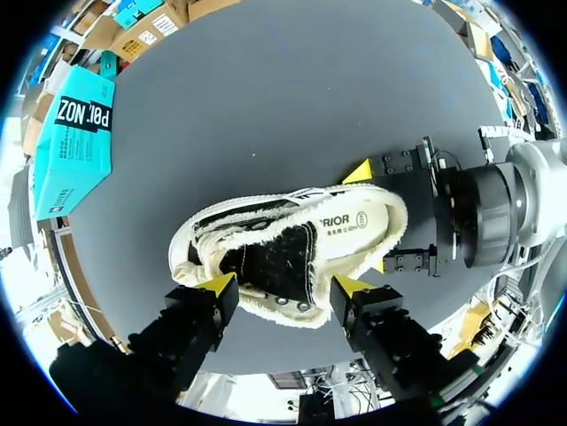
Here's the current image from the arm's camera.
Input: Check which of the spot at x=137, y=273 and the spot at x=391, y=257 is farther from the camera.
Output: spot at x=137, y=273
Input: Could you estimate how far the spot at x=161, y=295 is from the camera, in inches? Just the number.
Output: 9.5
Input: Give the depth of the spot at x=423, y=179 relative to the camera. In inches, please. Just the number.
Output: 7.5
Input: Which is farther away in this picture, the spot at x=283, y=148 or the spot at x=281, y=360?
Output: spot at x=281, y=360
